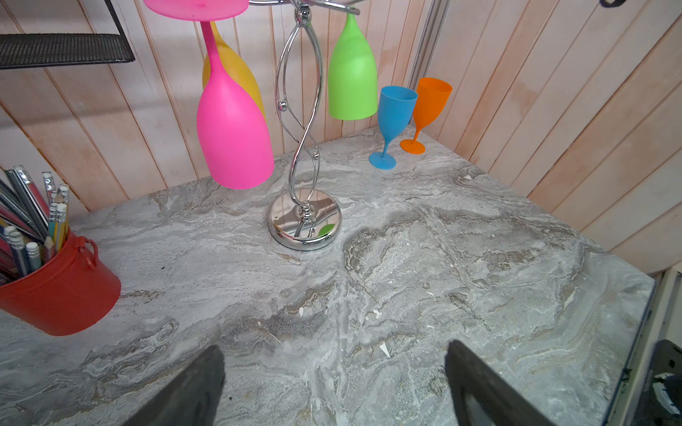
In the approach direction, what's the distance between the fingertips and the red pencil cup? 15.6 centimeters
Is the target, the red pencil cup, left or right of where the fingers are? Left
